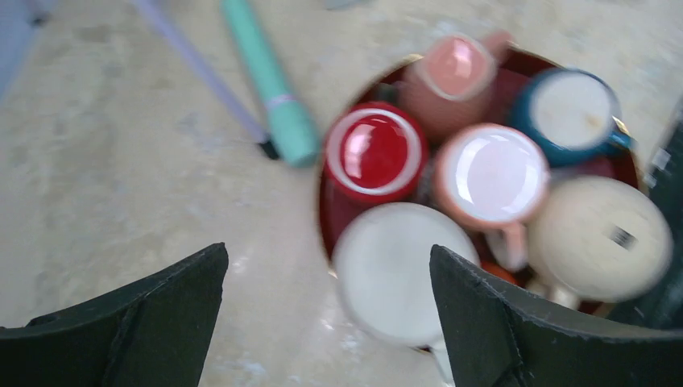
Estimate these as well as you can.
If a sheet were pulled sideways across the picture so it covered the blue-walled mug at (565,113) before the teal marker at (295,139), which side would it come from, right or left? Right
If we keep only the pixel columns to the left of the blue-walled mug at (565,113)'s center, is the teal marker at (295,139)'s center kept? Yes
